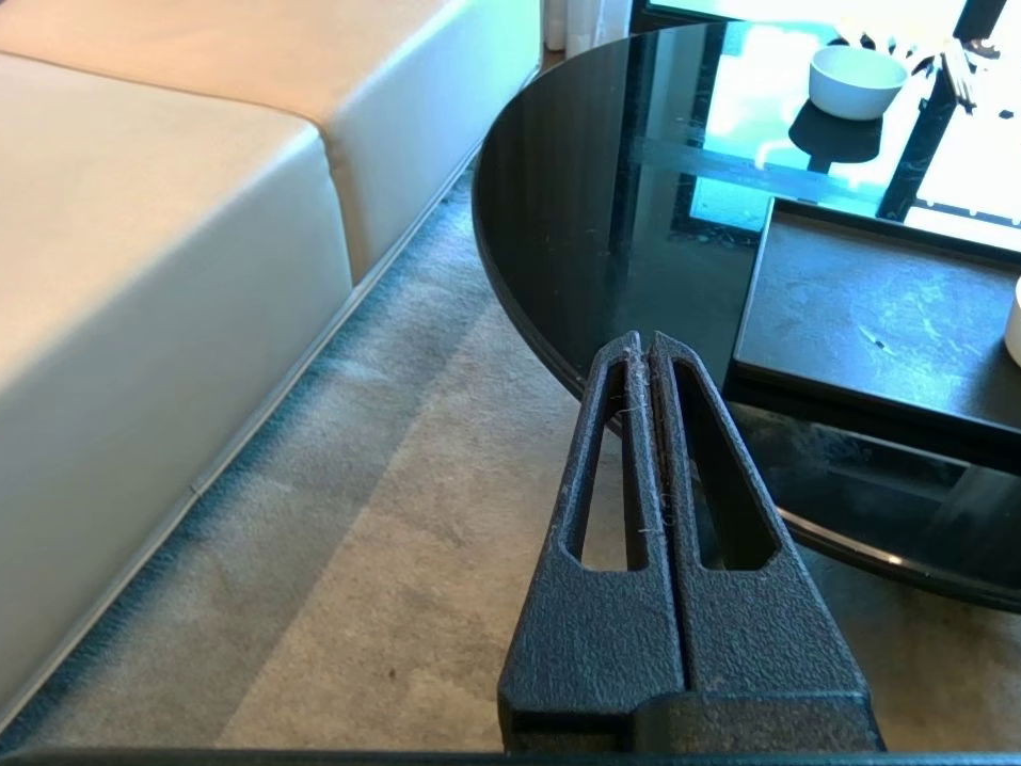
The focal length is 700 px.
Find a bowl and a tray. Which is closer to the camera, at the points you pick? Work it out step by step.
Bowl: at (857, 76), depth ~ 88.9 cm
Tray: at (871, 355), depth ~ 54.4 cm
Compare the depths: 54.4 < 88.9
Closer: tray
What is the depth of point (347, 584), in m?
0.870
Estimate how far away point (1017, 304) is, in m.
0.525
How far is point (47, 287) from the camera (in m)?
0.569
